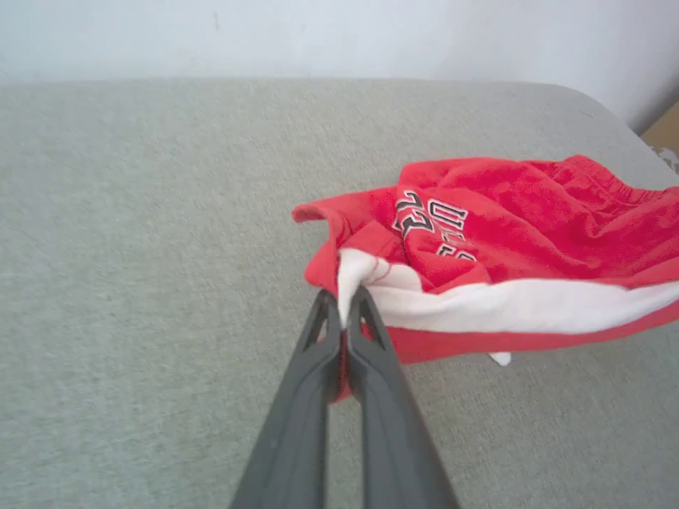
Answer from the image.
How far are the surface at <556, 119> and the surface at <6, 331> from each other in centimeters? Answer: about 55.8 cm
Hey, which is nearer the camera, the surface at <556, 119> or the surface at <6, 331>? Answer: the surface at <6, 331>
Depth check: is the surface at <57, 95> in front of the surface at <131, 185> from the camera's point of view? Yes or no? Answer: no
Find the distance between the surface at <171, 121> and the camera. Answer in centimeters. Answer: about 27.7 cm
Depth to the surface at <35, 129>, please. Answer in centimeters. Answer: about 24.8 cm
